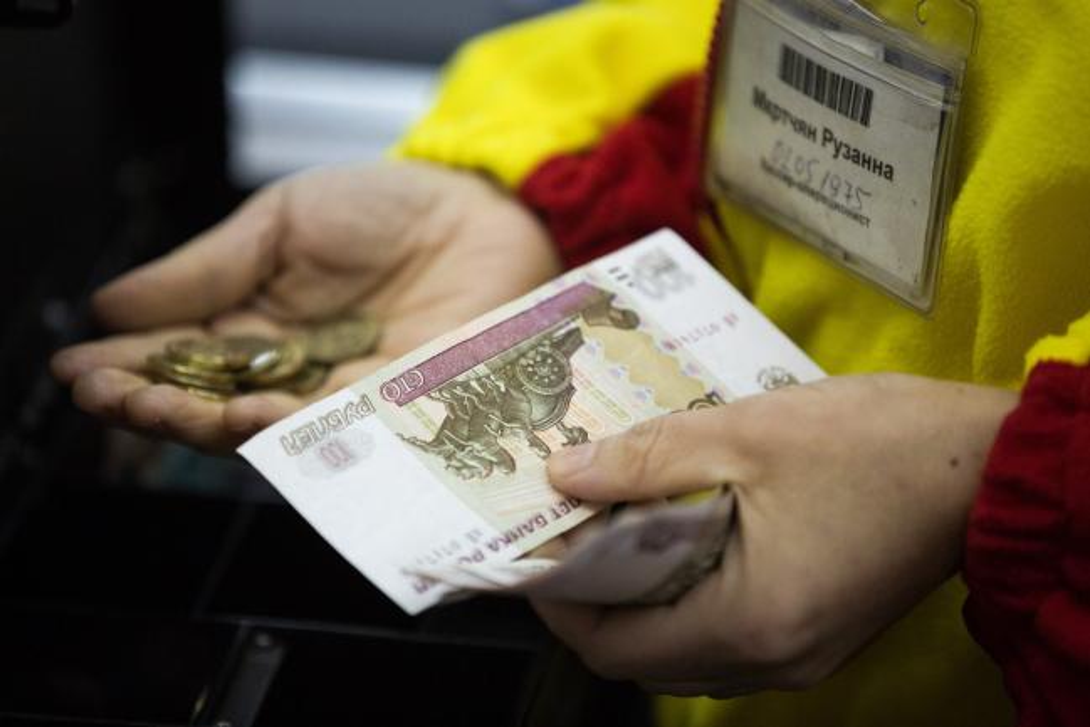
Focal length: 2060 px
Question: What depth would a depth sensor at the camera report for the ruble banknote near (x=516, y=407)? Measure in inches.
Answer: 22.5

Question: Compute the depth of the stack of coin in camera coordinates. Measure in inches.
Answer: 24.5

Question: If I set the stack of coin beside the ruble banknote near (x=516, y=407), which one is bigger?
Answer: ruble banknote

